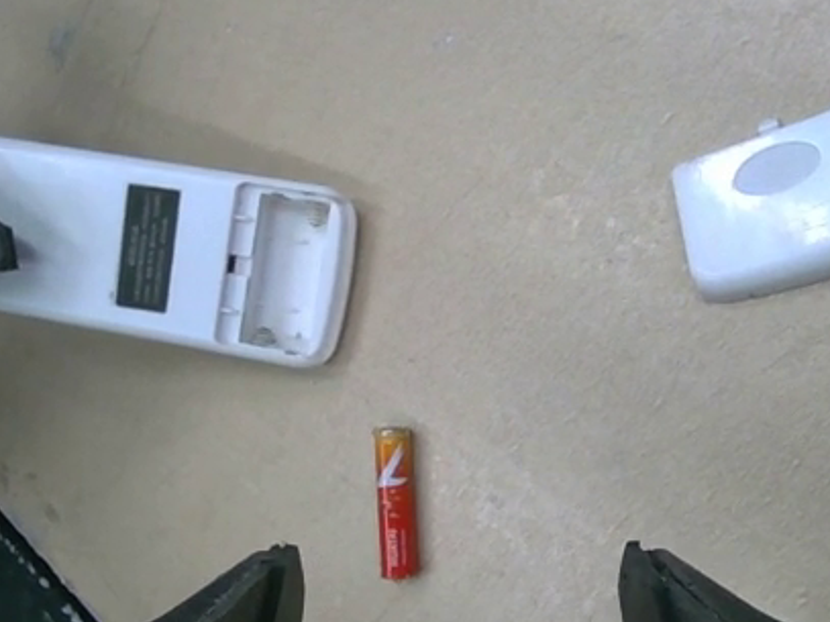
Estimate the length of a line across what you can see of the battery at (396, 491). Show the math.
Actual span ≈ 4.3 cm
Endpoints: (393, 426), (400, 579)
Apparent span = √((400 − 393)² + (579 − 426)²) = 153 px
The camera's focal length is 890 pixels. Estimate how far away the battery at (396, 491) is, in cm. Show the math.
Distance from the camera = focal length × actual span / apparent span = 890 × 4.3 / 153 = 25.0 cm
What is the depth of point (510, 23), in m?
0.25
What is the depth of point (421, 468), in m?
0.26
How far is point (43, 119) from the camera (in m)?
0.36
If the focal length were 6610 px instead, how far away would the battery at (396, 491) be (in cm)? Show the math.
Distance from the camera = focal length × actual span / apparent span = 6610 × 4.3 / 153 = 185.8 cm
